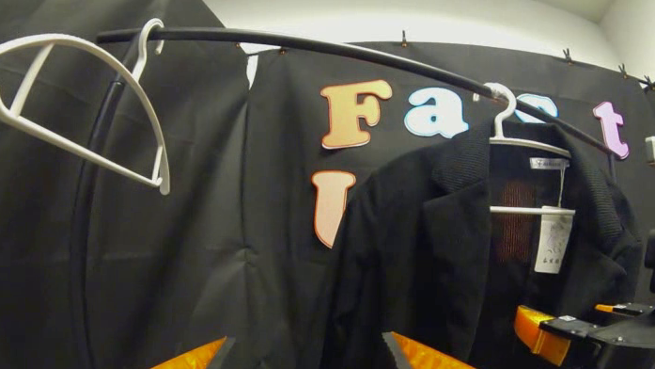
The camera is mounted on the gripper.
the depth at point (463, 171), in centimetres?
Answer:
33.6
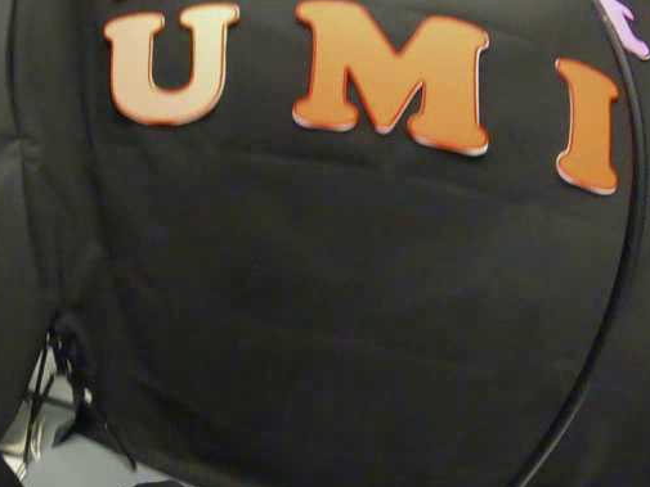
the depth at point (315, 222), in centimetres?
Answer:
81.5
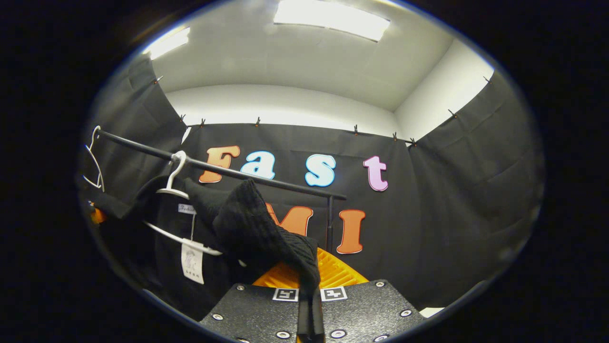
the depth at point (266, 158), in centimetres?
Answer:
99.3
